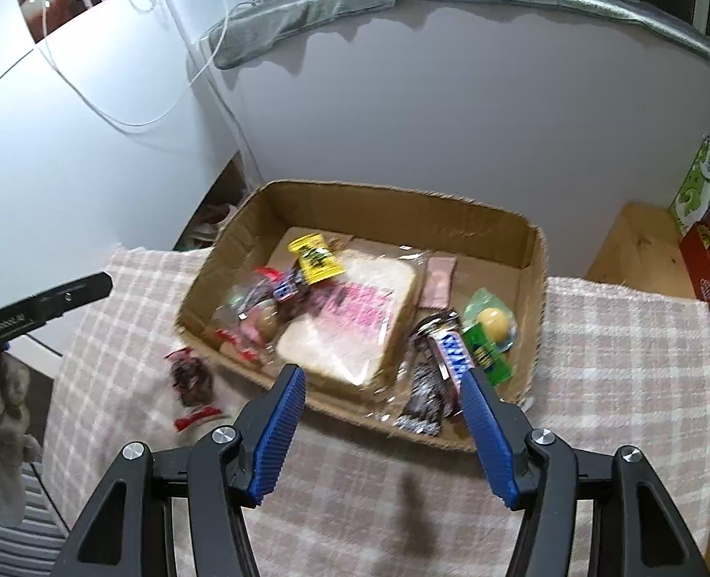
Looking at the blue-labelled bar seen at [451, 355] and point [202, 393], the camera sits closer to the blue-labelled bar seen at [451, 355].
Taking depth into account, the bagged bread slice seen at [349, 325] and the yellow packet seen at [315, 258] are 61 millimeters apart.
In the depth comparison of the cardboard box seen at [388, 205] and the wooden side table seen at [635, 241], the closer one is the cardboard box.
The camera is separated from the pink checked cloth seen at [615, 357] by 196 millimeters.
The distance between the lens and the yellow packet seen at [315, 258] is 253 millimeters.
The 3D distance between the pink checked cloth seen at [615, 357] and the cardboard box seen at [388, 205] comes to 234 millimeters.
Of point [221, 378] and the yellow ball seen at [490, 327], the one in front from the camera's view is the yellow ball seen at [490, 327].
